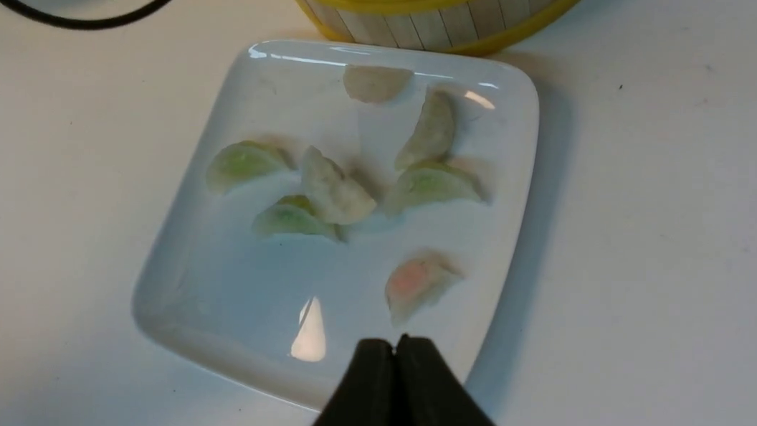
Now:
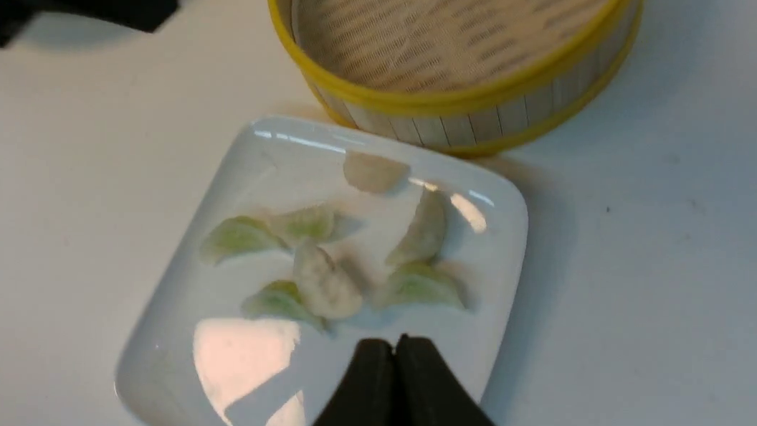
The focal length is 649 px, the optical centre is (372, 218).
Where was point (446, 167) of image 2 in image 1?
[450, 66]
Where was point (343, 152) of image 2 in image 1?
[342, 65]
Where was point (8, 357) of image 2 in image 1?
[24, 307]
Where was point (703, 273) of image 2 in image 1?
[720, 138]
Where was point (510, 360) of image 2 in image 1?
[530, 247]
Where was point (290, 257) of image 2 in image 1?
[298, 176]
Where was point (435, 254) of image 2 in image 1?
[446, 152]
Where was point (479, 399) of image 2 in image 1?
[502, 285]
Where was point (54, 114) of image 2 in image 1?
[47, 69]
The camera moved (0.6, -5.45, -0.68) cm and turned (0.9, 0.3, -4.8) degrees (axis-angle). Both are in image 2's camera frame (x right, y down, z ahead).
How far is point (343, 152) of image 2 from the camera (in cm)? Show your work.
Match in image 1: (342, 65)
Lens distortion: small
With the camera's turn undone = (342, 65) rotated by (-0.9, -0.3, 4.8) degrees = (351, 74)
Shift in y = 74 − 152 = -78 px
Pixels from centre = 74 − 218 = -144 px
Depth = (focal length × move down − pixels from centre × move ahead) / shift = (649 × (-5.45) − (-144) × (-0.68)) / (-78) = (-3537.05 − 97.92) / (-78) = -3634.97 / (-78) = 46.6 cm
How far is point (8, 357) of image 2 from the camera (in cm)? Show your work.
Match in image 1: (24, 307)
Lens distortion: small
With the camera's turn undone = (24, 307) rotated by (-0.9, -0.3, 4.8) degrees = (12, 288)
Shift in y = 288 − 357 = -69 px
Pixels from centre = 288 − 218 = 70 px
Depth = (focal length × move down − pixels from centre × move ahead) / shift = (649 × (-5.45) − 70 × (-0.68)) / (-69) = (-3537.05 − (-47.6)) / (-69) = -3489.45 / (-69) = 50.6 cm
